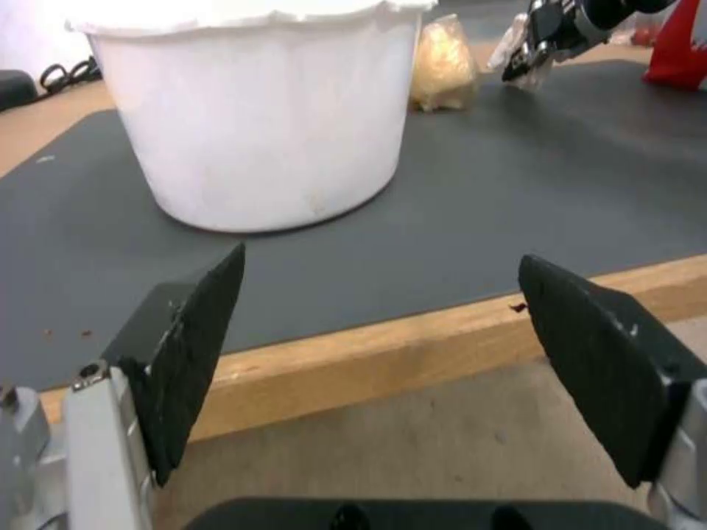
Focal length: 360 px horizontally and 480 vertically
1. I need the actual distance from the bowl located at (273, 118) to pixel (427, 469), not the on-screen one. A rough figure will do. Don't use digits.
thirty-four inches
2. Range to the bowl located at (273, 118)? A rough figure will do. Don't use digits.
seven inches
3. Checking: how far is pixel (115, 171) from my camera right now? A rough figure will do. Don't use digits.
twelve inches
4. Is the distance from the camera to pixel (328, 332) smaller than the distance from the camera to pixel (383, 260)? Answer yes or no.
yes
